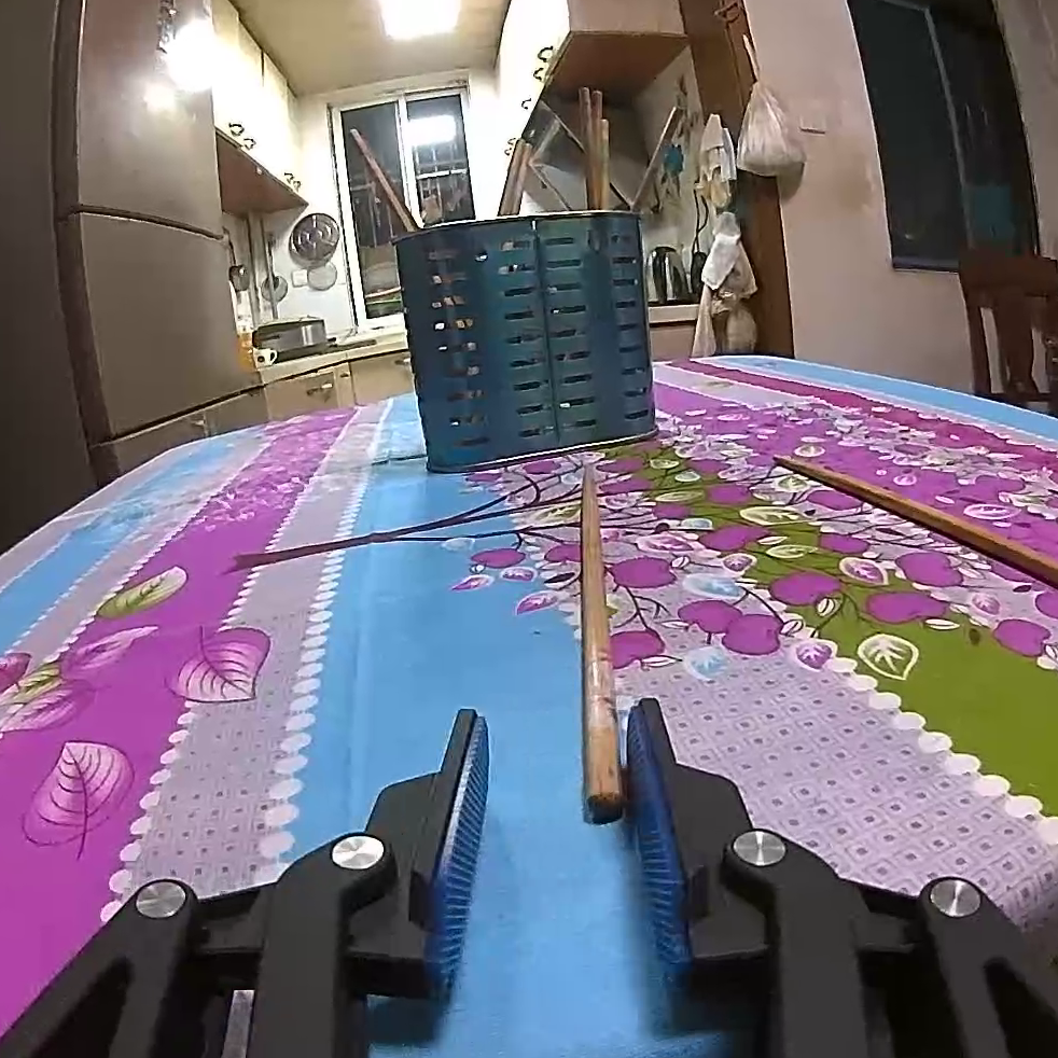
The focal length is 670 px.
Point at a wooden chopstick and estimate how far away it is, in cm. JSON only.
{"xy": [961, 530], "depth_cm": 20.8}
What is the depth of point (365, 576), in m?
0.241
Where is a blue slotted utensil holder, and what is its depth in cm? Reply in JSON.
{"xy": [524, 316], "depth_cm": 35.4}
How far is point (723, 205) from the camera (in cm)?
152.8
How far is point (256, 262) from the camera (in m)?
3.105
